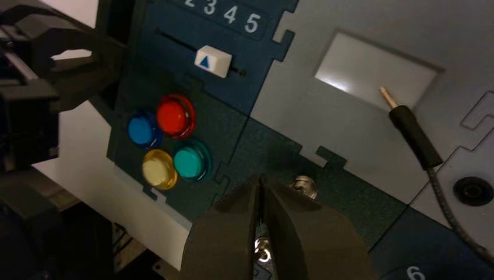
**Question:** Work out how long the switch at (213,59) is.
**Answer:** 0.020 meters

**Question:** Estimate the camera's range to the switch at (213,59).
**Answer:** 0.138 meters

